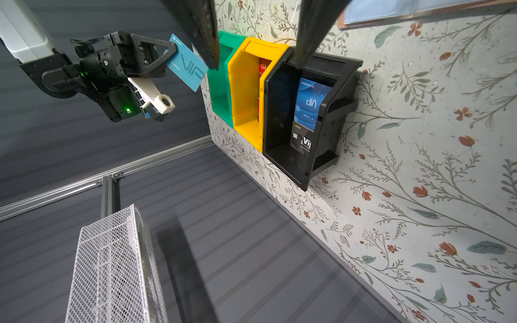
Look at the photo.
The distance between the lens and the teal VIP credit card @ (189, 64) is 34 centimeters.
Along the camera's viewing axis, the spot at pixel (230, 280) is 42 centimeters out.
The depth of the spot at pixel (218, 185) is 68 centimeters.
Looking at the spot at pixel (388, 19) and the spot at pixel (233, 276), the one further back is the spot at pixel (233, 276).
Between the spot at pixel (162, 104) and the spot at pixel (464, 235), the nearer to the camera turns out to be the spot at pixel (464, 235).
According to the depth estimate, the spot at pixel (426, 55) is 18 centimeters from the camera.
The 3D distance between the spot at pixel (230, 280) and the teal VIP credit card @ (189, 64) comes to 44 centimeters.
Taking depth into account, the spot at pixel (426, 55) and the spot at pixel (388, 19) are 5 centimeters apart.
